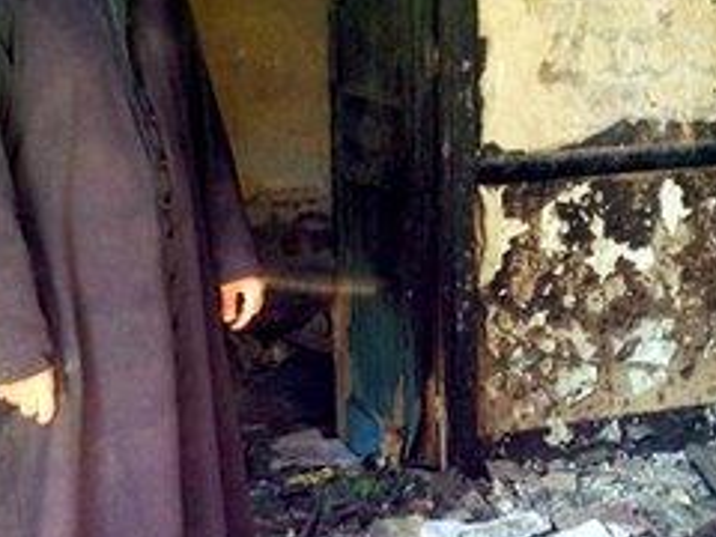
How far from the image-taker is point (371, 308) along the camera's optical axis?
4503 millimetres

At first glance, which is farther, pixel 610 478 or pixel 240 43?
pixel 240 43

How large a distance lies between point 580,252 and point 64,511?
79.1 inches

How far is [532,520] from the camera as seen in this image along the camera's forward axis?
13.3 ft

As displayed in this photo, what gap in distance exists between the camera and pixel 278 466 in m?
4.53

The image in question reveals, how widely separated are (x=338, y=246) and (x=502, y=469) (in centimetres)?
91

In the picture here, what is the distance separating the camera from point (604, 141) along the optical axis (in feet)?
13.8

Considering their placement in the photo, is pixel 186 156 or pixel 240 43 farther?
pixel 240 43

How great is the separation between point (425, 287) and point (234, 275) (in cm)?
126

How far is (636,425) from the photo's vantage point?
4.44 meters

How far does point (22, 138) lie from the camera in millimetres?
2611

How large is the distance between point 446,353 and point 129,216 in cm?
170

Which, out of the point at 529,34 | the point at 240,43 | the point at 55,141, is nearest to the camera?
the point at 55,141

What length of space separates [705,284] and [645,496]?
0.67m

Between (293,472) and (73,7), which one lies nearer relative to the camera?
(73,7)

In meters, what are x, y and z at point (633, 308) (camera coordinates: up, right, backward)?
(-0.12, 0.83, -4.33)

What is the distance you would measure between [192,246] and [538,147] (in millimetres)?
1577

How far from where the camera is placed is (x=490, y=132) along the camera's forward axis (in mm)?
4098

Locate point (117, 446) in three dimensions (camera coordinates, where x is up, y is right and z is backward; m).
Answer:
(-0.32, -0.43, -2.73)

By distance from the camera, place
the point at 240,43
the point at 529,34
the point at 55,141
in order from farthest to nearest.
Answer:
the point at 240,43, the point at 529,34, the point at 55,141

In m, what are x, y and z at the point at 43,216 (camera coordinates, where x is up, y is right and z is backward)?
(0.09, -0.54, -2.63)

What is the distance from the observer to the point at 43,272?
2652 mm

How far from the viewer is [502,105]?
13.4 ft
